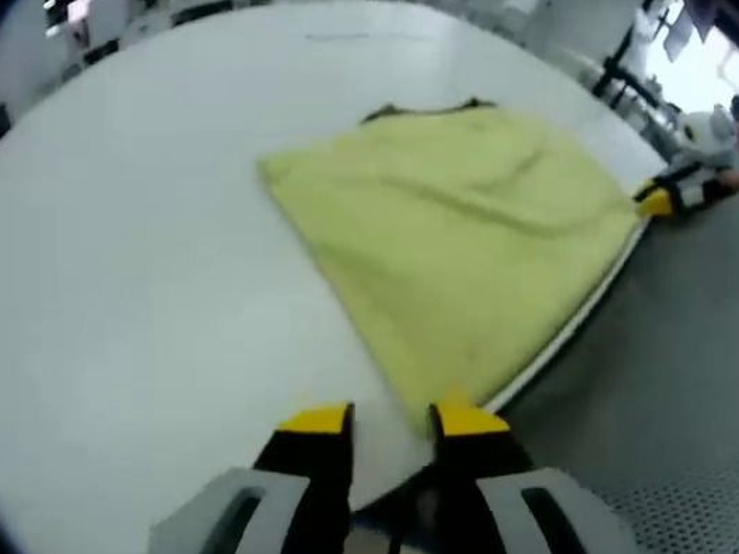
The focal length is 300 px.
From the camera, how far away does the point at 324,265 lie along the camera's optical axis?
0.163 metres

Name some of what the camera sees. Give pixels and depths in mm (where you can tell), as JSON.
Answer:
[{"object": "white tabletop", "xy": [112, 272]}, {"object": "yellow garment", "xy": [455, 246], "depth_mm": 180}]

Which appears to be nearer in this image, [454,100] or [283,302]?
[283,302]

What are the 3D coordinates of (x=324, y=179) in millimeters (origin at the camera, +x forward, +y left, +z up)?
(196, 32, 67)

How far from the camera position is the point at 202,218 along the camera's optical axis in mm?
173

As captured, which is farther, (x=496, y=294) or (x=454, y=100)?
(x=454, y=100)

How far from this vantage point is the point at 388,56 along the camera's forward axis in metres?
0.366

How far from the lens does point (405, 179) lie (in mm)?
206

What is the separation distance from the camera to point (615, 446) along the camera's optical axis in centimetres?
12.1

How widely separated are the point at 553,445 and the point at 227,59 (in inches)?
22.81

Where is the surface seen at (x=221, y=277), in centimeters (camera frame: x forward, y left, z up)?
(15.4, 8.4, 0.0)

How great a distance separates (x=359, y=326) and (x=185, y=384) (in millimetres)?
96

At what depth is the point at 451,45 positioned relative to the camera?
0.476m

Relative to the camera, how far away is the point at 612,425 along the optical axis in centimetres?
12.9

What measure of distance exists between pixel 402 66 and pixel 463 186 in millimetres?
274

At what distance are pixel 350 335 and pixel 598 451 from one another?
17.4 centimetres

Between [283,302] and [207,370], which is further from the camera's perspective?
[283,302]

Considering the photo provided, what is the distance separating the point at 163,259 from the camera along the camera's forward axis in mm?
154
